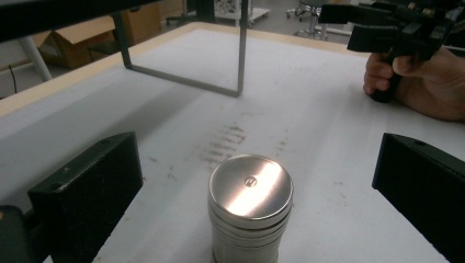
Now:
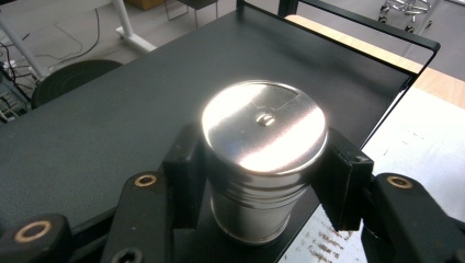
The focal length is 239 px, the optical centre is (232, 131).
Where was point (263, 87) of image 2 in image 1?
moved
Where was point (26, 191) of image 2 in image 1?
out of view
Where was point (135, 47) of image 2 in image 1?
hidden
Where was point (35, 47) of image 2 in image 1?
out of view
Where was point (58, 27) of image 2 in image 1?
out of view
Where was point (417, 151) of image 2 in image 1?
[303, 78]
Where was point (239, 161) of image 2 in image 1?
moved
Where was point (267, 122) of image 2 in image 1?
moved
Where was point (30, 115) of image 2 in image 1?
out of view
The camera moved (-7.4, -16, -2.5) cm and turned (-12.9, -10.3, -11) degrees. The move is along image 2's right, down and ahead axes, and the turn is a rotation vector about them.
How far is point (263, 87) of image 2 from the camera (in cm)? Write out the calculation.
In image 1: it moved, so can't triangulate
Estimated depth: about 7.3 cm
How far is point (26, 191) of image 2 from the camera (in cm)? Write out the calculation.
In image 1: out of view, so can't triangulate
Estimated depth: about 14.2 cm
